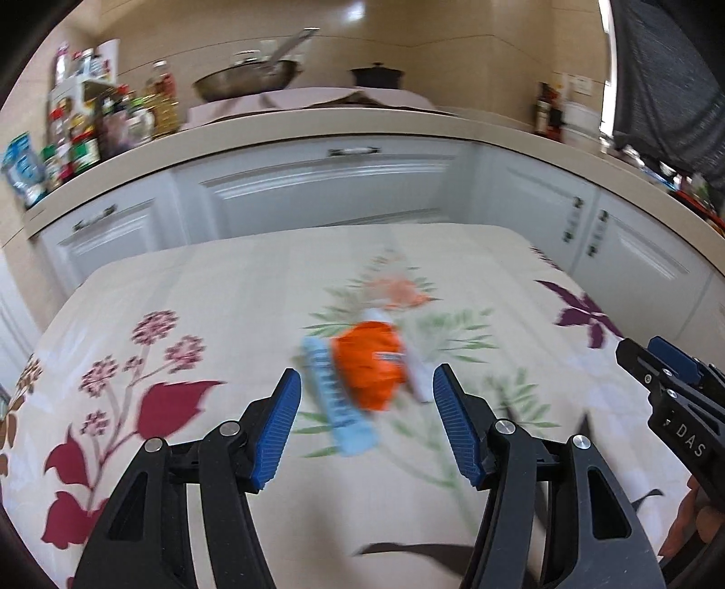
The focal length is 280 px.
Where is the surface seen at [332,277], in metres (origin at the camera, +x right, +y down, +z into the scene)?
(-0.036, -0.029, 0.294)

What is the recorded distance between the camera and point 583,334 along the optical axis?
22.7 cm

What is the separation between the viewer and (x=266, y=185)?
52.6cm

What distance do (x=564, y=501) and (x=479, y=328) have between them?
197 millimetres

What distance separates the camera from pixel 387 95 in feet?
2.04

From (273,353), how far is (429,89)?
1191 millimetres

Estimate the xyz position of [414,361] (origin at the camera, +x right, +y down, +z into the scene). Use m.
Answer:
(0.034, 0.041, 0.195)

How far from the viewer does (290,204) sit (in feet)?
1.89

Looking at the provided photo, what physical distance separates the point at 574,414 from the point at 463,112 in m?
1.02

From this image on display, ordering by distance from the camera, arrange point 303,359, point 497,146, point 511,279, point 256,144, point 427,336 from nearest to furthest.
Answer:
point 303,359 → point 427,336 → point 511,279 → point 256,144 → point 497,146

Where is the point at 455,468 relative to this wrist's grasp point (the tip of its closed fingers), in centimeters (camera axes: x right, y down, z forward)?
(5.3, 6.4, 1.0)

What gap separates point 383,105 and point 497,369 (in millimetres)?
633

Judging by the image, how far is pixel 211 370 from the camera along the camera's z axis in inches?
7.57

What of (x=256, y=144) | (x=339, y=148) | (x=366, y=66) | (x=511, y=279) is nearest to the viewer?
(x=511, y=279)

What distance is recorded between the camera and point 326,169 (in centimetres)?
56.7

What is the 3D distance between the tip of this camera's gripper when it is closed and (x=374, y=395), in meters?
0.04

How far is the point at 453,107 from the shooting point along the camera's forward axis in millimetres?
812

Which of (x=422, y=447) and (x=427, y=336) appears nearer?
(x=422, y=447)

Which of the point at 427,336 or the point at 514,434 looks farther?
the point at 427,336

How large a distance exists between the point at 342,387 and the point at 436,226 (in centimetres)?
31.9

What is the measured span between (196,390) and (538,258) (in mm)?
438

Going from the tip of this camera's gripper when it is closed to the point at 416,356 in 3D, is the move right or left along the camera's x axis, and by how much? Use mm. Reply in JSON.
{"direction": "right", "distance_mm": 36}

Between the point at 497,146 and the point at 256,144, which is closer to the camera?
the point at 256,144

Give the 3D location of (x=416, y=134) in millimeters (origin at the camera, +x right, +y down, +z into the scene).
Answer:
(123, -420, 587)

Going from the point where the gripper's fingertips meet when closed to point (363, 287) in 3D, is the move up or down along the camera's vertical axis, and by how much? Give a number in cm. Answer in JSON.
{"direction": "up", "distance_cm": 5.1}

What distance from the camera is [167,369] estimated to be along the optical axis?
0.616 feet

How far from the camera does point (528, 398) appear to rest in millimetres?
176
